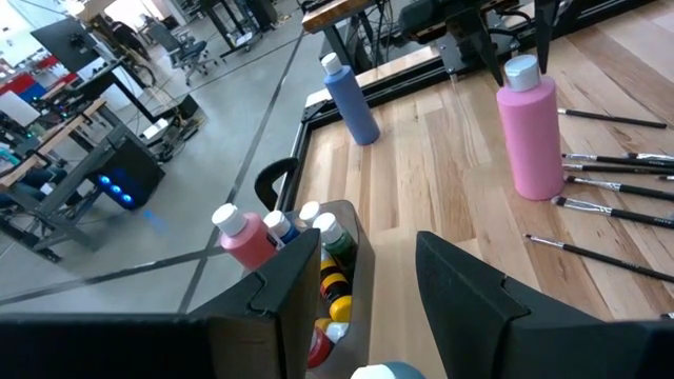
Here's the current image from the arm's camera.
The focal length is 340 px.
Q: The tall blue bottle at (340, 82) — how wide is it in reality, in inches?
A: 1.7
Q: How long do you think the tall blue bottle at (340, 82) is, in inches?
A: 6.6
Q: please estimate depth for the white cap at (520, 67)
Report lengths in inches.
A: 11.8
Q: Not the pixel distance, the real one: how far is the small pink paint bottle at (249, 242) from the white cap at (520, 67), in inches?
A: 12.0
